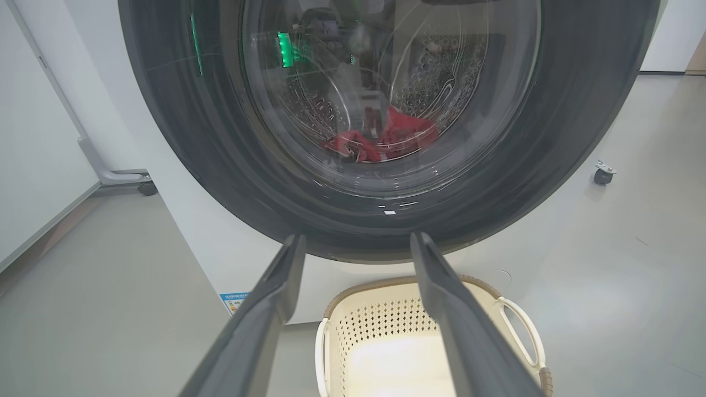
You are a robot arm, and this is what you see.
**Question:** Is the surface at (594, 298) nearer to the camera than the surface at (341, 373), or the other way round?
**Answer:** surface at (341, 373)

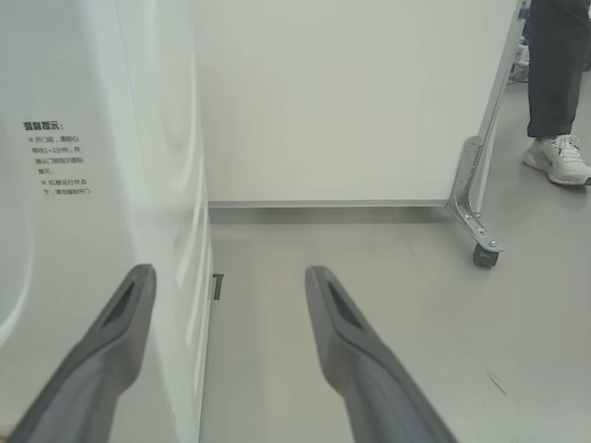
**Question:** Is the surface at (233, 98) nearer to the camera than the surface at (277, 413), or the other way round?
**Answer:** surface at (277, 413)

